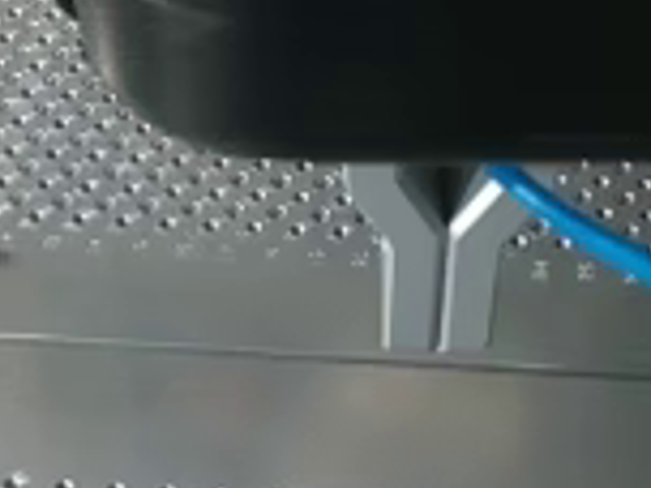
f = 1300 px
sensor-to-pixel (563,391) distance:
52.6 cm
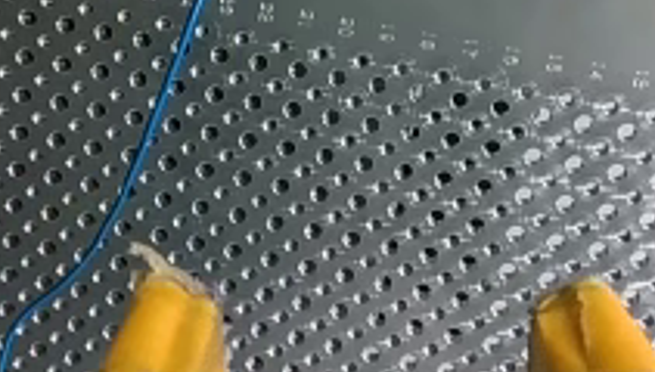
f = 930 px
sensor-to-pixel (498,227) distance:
44.9 cm
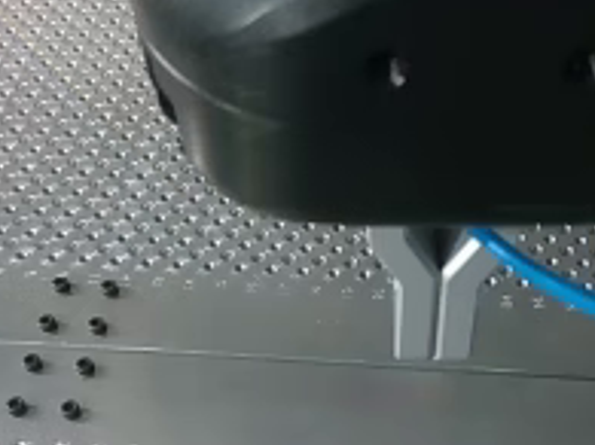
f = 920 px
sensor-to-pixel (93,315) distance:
56.8 cm
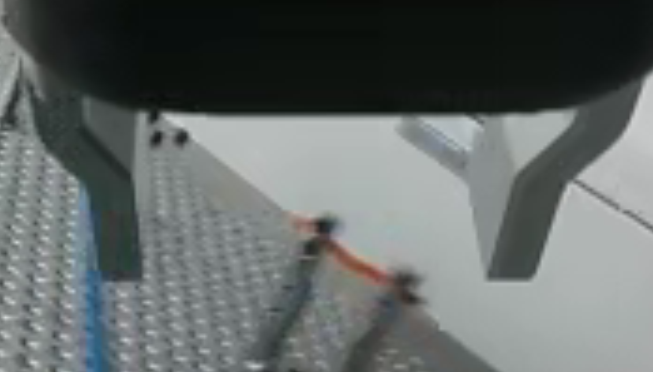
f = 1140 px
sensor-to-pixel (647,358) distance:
111.3 cm
